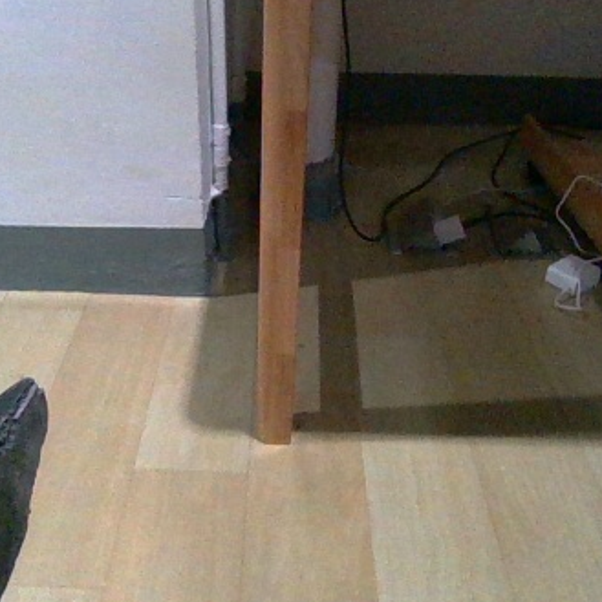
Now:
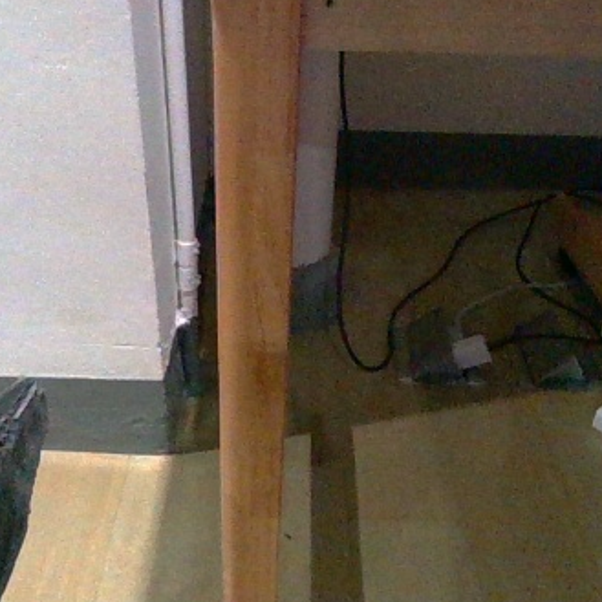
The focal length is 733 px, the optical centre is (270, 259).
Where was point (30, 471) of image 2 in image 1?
on the gripper
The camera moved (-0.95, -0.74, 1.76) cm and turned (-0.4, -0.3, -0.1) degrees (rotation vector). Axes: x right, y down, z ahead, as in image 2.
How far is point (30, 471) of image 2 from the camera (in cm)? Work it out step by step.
In image 1: it moves with the camera, so can't triangulate
Depth by eye: about 9.7 cm
